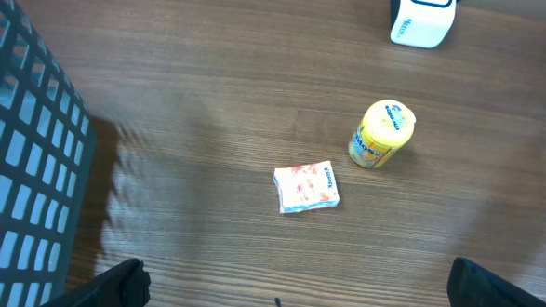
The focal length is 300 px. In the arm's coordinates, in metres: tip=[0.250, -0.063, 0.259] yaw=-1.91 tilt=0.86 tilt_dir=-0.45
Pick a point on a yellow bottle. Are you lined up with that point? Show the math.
Yellow bottle: at (383, 133)
Spot straight below the gripper: (267, 287)
Offset right in the image: about 0.119 m
Offset up in the image: about 0.159 m
Image right, in the arm's axes = (cos(yaw), sin(yaw)) = (cos(-1.91), sin(-1.91)) = (-0.333, -0.943)
Image up, in the arm's axes = (-sin(yaw), cos(yaw)) = (0.943, -0.333)
Move = offset right * image right + offset up * image up = 0.119 * (-0.333, -0.943) + 0.159 * (0.943, -0.333) = (0.110, -0.165) m
Target = tip + move = (0.250, -0.063) + (0.110, -0.165) = (0.360, -0.228) m
Distance to move = sqrt(0.110^2 + (-0.165)^2) = 0.198 m
Lined up (within 0.02 m)? 0.198 >= 0.02, so no
